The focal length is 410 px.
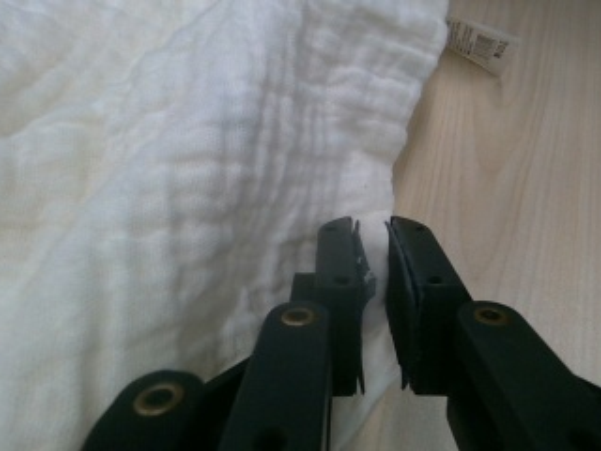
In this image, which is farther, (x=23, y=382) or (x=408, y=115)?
(x=408, y=115)

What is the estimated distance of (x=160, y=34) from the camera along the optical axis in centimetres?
15.3

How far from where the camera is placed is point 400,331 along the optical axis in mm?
81

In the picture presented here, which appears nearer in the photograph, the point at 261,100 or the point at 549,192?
the point at 261,100

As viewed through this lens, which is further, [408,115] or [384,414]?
[408,115]

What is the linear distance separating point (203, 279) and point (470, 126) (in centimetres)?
12.1

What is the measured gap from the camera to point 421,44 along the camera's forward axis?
0.157m

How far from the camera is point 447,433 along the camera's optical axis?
104mm

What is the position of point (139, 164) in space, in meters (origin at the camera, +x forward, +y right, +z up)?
(0.090, -0.034, 0.013)

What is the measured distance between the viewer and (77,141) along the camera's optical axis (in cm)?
11.4

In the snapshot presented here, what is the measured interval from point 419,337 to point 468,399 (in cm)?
1.3

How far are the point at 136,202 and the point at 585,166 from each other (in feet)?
0.533

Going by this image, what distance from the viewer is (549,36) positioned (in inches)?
7.54

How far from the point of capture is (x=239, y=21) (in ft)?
0.383

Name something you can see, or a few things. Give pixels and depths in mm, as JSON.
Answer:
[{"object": "thin cloth", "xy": [141, 188], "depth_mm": 86}]

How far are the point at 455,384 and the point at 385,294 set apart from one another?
28 millimetres

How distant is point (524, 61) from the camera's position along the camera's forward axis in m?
0.180

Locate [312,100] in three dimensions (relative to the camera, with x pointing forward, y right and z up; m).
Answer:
(0.128, 0.004, 0.039)
